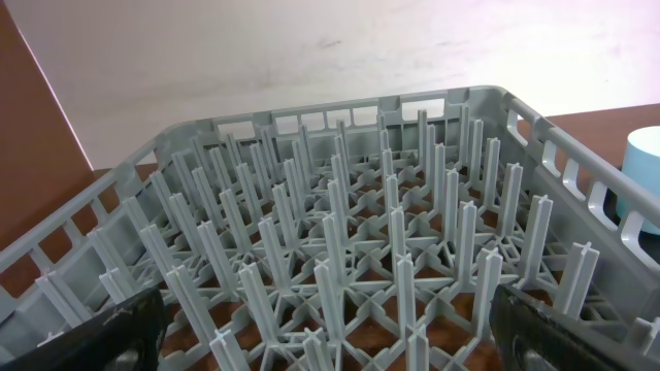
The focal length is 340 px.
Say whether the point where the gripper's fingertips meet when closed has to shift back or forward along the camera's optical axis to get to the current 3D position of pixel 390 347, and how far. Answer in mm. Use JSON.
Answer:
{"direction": "forward", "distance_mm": 157}

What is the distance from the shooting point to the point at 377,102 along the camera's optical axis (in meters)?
0.484

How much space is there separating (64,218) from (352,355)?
0.299 metres

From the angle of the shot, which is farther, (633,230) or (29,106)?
(29,106)

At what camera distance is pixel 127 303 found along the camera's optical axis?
0.264 ft

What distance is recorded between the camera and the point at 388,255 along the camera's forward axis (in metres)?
0.333

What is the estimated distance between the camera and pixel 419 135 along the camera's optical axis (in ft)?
1.587

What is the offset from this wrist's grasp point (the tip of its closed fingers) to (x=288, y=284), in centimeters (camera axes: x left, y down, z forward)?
(3.8, 5.7, 21.2)

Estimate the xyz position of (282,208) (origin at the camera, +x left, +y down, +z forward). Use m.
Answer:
(0.047, 0.022, 0.326)

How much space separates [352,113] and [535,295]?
331 mm

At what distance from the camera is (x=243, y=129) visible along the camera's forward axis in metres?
0.529

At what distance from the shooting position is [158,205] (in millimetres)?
457

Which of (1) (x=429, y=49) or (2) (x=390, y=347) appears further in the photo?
(1) (x=429, y=49)

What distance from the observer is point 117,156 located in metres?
0.672

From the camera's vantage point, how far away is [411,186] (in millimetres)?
440

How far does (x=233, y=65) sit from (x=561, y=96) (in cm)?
56.1

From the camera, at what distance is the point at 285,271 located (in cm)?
30.4

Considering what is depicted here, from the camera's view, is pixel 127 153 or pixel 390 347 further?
pixel 127 153

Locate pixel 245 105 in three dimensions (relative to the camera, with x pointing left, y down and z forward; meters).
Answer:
(0.153, -0.146, 0.605)

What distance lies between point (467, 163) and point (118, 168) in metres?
0.444

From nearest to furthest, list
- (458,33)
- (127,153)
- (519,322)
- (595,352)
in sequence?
1. (595,352)
2. (519,322)
3. (458,33)
4. (127,153)

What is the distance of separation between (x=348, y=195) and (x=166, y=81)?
40.6 centimetres

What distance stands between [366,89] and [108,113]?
1.593 ft

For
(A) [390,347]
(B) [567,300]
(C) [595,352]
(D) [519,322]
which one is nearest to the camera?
(C) [595,352]

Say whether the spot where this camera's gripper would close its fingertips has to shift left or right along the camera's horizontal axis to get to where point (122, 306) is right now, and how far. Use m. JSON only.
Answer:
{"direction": "left", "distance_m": 0.049}

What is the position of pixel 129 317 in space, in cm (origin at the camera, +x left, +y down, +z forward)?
(4.8, 3.1, 7.9)

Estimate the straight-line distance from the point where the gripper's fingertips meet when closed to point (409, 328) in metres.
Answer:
0.163
